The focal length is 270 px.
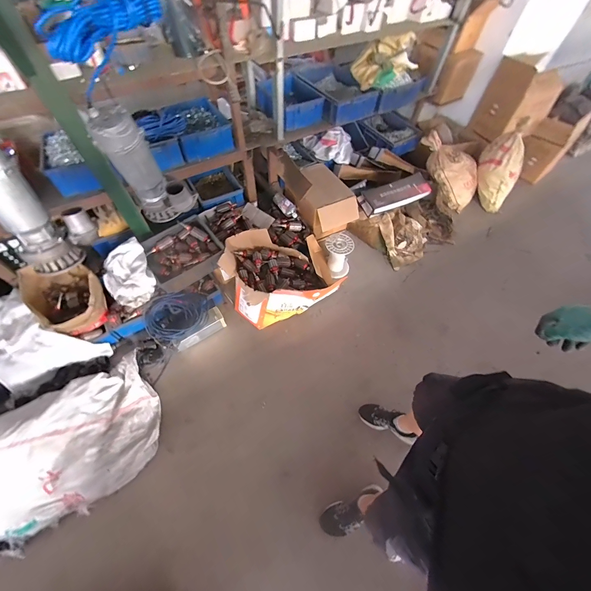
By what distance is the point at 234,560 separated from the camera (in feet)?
3.75

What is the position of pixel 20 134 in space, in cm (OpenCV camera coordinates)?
(-172.9, -101.1, 169.9)

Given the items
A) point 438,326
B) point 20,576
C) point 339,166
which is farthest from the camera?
point 339,166

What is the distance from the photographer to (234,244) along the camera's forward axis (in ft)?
5.39

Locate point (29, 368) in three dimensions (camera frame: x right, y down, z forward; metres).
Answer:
(-1.352, 0.369, 1.371)

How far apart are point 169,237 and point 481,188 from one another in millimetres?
2447

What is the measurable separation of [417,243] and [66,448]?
7.634ft

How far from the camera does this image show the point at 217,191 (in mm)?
2099

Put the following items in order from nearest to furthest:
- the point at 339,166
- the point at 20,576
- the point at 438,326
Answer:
the point at 20,576, the point at 438,326, the point at 339,166

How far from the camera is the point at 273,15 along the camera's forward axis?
4.122 ft

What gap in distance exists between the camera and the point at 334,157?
6.719 ft

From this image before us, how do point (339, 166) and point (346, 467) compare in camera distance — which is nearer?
point (346, 467)

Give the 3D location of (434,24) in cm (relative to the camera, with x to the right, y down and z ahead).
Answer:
(101.7, -199.2, 198.1)

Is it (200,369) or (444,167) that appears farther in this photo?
(444,167)

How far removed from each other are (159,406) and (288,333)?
770 millimetres

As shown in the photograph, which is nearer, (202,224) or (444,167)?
(202,224)

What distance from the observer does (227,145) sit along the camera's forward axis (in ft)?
5.13

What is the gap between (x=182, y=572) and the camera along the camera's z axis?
3.660ft

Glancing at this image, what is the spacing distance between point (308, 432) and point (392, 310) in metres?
1.03

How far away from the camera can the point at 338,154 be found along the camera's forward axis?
6.649ft

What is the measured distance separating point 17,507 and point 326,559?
48.16 inches

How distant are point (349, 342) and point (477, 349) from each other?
1.11 m

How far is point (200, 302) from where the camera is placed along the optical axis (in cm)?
152.3
